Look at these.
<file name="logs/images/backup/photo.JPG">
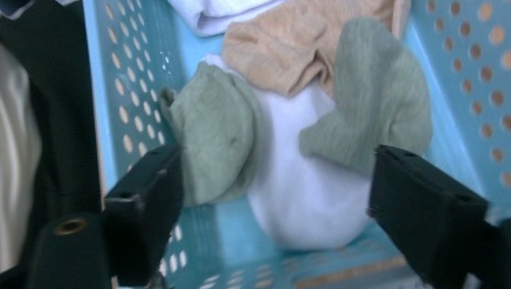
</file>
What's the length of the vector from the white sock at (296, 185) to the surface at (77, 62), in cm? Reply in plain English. About 20.9 centimetres.
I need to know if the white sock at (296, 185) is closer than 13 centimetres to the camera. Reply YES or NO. NO
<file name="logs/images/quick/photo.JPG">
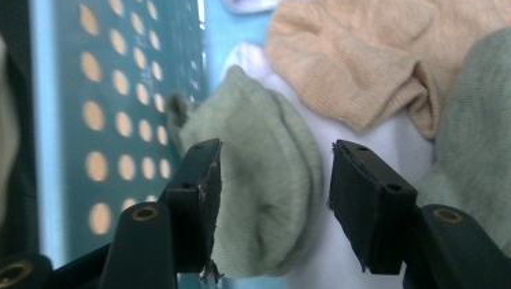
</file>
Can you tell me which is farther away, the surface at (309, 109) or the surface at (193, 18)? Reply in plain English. That's the surface at (193, 18).
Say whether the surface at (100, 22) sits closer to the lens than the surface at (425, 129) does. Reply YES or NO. YES
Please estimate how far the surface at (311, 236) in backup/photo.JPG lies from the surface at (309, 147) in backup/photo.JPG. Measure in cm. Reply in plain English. Approximately 5.3 centimetres.
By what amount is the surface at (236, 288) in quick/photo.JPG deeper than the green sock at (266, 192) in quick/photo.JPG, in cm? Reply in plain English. The surface at (236, 288) in quick/photo.JPG is farther by 2.8 centimetres.
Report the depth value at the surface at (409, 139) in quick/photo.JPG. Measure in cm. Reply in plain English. Estimated at 12.7 centimetres.
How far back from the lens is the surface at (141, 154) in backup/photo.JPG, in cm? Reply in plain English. Its depth is about 15.1 centimetres.
